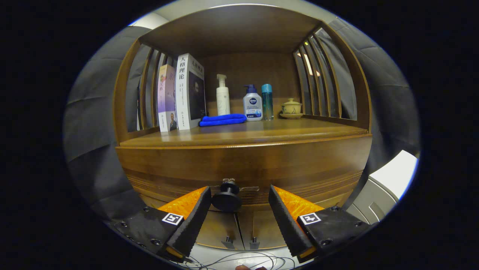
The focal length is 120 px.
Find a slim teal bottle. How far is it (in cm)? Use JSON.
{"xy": [267, 100], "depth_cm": 38.4}
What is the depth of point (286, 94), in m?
0.464
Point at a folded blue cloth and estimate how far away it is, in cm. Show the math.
Location: (222, 120)
Edge pixels: (200, 122), (246, 117)
Size in the image = sqrt((246 - 200)^2 + (122 - 117)^2) = 46 px
Actual size: about 13.4 cm
Distance = focal length * actual size / size in the image = 120 * 13.4 / 46 = 35.0 cm
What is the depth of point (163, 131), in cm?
29.6
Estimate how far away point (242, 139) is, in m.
0.153
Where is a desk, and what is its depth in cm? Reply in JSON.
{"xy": [262, 135], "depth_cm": 16.3}
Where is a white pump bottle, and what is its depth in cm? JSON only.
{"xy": [223, 96], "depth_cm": 37.6}
